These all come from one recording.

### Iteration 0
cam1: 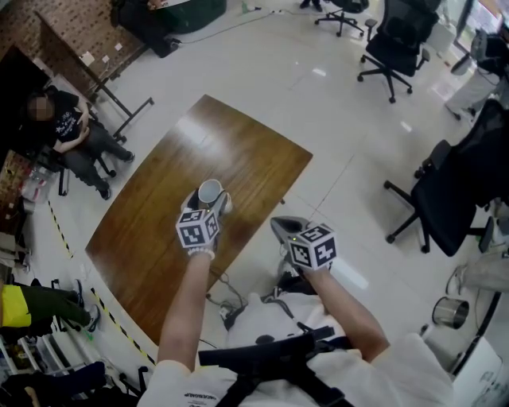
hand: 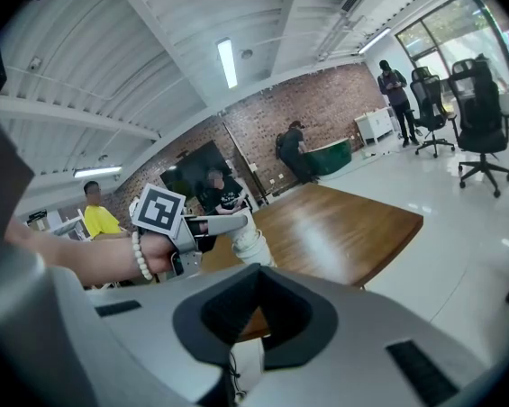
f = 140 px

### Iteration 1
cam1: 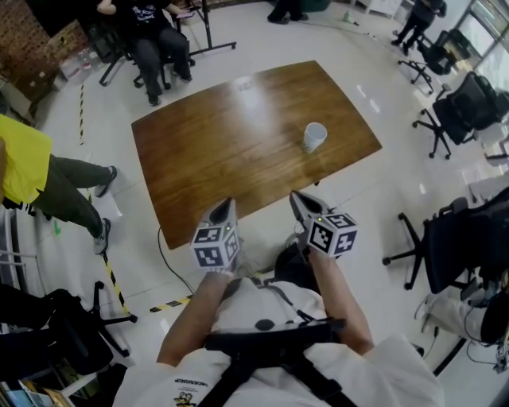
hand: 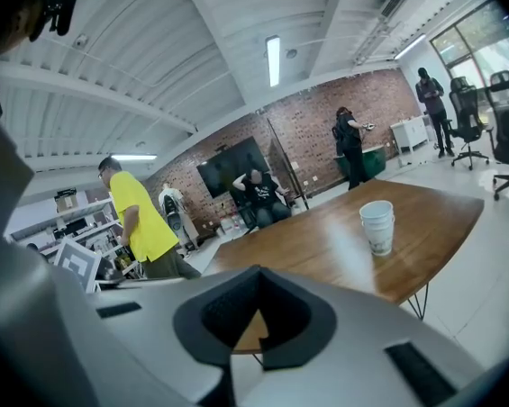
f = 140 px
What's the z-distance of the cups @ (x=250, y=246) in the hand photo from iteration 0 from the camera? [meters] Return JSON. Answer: {"answer_m": 0.28}
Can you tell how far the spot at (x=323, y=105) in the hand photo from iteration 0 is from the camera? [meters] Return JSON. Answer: {"answer_m": 2.82}
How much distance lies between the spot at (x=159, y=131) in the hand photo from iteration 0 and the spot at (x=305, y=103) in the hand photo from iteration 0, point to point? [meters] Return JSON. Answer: {"answer_m": 3.85}
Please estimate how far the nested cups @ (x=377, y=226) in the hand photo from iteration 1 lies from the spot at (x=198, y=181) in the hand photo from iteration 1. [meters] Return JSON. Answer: {"answer_m": 3.69}
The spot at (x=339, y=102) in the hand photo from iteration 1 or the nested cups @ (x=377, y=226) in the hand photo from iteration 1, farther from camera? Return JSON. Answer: {"answer": "spot at (x=339, y=102) in the hand photo from iteration 1"}
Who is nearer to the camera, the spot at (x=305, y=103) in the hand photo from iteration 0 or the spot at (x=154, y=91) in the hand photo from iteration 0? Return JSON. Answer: {"answer": "spot at (x=154, y=91) in the hand photo from iteration 0"}
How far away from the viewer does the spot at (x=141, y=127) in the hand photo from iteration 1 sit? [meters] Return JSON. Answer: {"answer_m": 2.05}
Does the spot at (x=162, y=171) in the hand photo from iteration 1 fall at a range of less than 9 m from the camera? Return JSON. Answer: {"answer": true}
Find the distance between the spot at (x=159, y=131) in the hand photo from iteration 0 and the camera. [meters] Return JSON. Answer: {"answer_m": 2.84}
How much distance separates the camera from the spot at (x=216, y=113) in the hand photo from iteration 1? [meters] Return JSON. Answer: {"answer_m": 2.97}
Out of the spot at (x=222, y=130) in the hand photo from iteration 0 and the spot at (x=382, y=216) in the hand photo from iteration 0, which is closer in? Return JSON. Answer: {"answer": "spot at (x=382, y=216) in the hand photo from iteration 0"}
